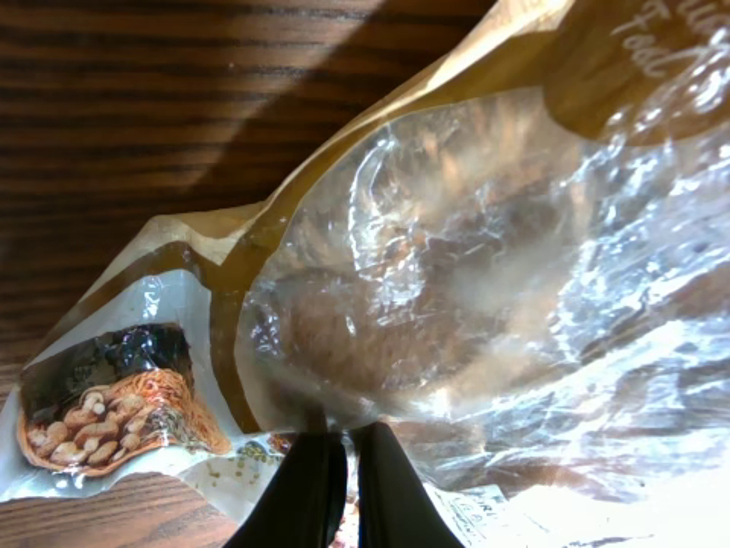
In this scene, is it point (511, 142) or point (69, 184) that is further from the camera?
point (511, 142)

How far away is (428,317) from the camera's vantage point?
113 mm

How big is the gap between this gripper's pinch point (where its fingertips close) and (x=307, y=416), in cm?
1.0

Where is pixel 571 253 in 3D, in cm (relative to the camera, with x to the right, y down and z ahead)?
(4.6, -0.5, 11.5)

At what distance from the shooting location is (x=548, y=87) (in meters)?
0.093

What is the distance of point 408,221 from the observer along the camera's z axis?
0.324 feet

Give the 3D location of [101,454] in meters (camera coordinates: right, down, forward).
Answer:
(-0.050, 0.034, 0.090)

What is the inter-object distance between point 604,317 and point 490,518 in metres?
0.069

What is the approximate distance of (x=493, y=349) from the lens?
0.123 m

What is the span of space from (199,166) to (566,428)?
12.2 cm

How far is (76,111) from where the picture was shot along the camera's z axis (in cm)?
6.7

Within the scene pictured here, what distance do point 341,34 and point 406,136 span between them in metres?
0.023

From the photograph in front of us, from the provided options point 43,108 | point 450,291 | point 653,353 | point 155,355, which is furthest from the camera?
point 653,353

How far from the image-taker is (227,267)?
0.089 m

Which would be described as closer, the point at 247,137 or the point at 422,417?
the point at 247,137

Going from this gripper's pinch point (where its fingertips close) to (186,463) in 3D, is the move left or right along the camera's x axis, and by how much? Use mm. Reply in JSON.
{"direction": "left", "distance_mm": 29}

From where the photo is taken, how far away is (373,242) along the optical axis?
9.8 centimetres

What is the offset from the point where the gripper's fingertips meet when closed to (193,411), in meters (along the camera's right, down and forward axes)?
(-0.026, -0.007, 0.000)

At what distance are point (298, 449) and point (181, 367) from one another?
3.0cm

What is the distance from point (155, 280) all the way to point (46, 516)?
0.076 metres

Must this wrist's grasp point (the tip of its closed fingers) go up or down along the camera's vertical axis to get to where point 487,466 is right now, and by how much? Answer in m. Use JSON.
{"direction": "down", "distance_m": 0.020}

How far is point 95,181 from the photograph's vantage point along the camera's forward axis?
0.073 metres

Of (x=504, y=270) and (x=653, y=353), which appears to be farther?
(x=653, y=353)

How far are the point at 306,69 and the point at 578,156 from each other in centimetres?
5.9

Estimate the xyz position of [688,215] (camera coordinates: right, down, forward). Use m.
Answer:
(0.074, -0.014, 0.118)

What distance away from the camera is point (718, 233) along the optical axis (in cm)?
12.3

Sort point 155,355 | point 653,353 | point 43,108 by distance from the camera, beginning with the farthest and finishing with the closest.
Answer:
point 653,353, point 155,355, point 43,108
